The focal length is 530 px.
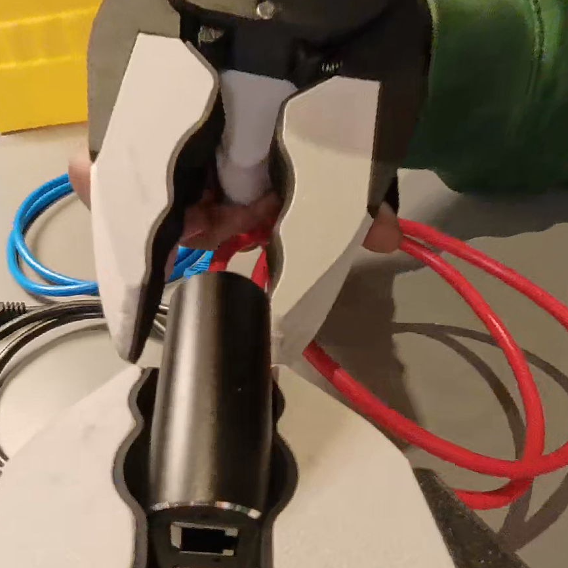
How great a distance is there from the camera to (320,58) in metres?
0.18

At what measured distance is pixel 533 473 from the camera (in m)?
0.19

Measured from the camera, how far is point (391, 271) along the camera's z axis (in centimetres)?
31.5

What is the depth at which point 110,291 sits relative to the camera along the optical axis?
0.473 feet

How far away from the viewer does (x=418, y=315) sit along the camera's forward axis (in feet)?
0.95

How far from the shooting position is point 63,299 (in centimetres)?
30.0

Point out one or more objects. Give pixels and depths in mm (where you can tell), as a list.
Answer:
- coiled blue cord (28,263)
- black switch (207,400): 86 mm
- yellow bin (20,12): 401 mm
- red cord (530,386)

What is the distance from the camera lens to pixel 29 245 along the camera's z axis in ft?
1.11

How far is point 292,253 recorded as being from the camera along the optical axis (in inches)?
5.94
